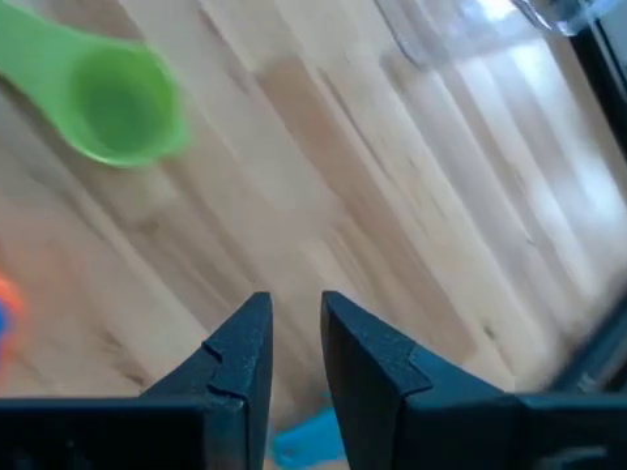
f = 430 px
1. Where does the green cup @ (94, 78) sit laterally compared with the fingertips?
left by 10.6 cm
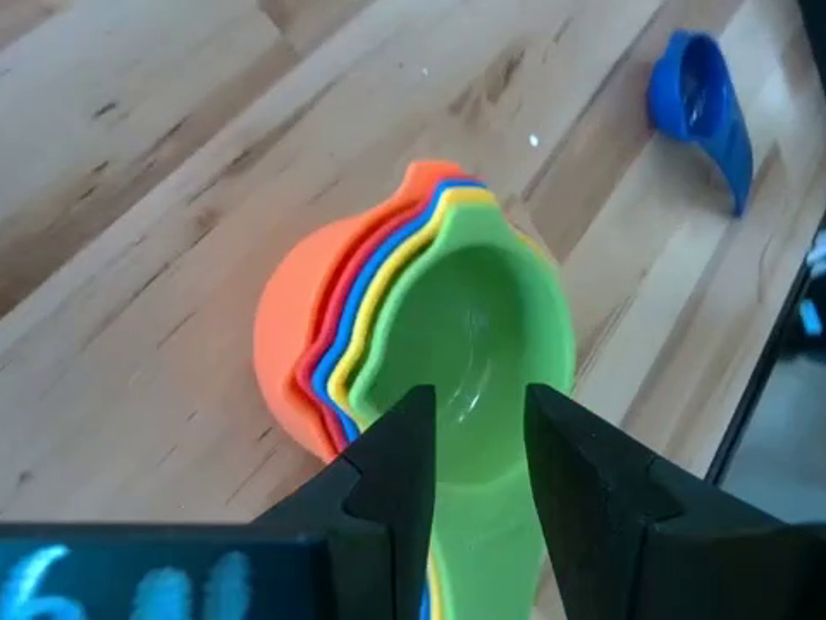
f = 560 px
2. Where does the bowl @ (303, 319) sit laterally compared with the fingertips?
left by 4.1 cm
